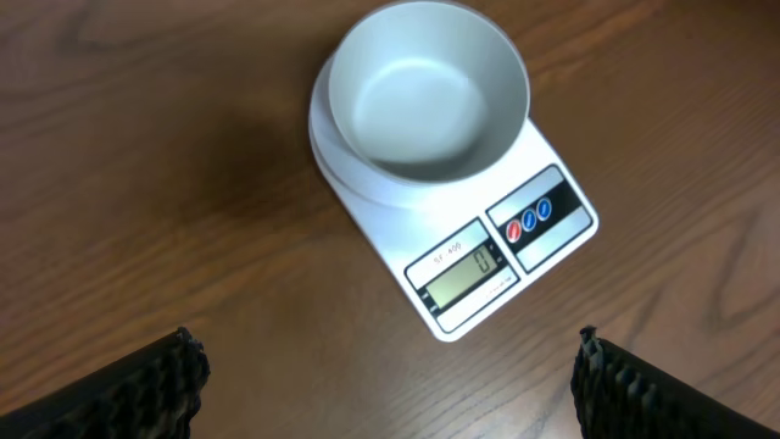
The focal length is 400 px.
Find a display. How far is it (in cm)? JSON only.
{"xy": [475, 266], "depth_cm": 28.1}
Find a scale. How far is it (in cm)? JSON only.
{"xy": [469, 237], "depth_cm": 28.2}
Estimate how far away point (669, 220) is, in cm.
31.5
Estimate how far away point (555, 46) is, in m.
0.340
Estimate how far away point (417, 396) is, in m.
0.278
